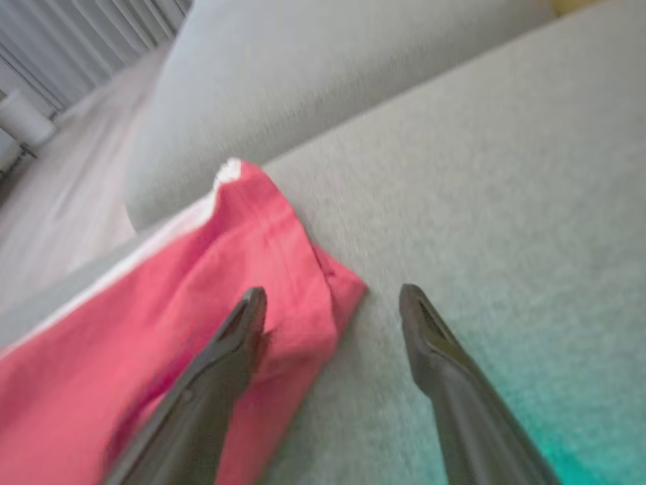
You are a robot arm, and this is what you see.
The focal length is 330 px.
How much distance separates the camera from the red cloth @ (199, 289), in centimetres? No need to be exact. Roughly 14 centimetres from the viewpoint.
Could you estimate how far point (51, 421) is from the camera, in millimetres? Maybe 133 millimetres.
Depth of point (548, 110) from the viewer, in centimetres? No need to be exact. 16 centimetres from the camera.
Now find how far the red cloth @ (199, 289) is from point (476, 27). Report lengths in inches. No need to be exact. roughly 15 inches
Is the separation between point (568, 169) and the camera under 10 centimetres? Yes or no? No.
